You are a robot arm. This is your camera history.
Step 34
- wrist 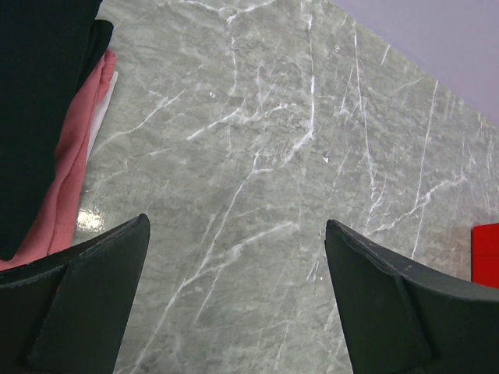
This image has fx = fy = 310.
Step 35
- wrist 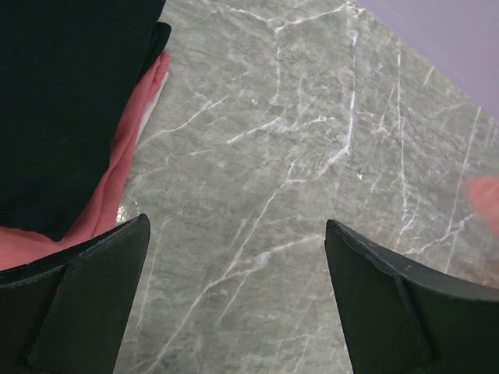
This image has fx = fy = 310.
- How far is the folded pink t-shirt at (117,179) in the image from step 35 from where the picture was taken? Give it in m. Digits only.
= 0.233
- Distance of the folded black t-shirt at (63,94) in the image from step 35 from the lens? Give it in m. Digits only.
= 0.179
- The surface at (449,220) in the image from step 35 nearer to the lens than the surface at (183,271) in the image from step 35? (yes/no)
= no
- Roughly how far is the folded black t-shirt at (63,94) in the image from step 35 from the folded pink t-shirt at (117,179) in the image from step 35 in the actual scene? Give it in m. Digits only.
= 0.074
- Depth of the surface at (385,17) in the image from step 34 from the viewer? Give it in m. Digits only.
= 0.523
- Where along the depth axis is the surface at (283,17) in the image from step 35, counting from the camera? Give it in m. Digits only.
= 0.409
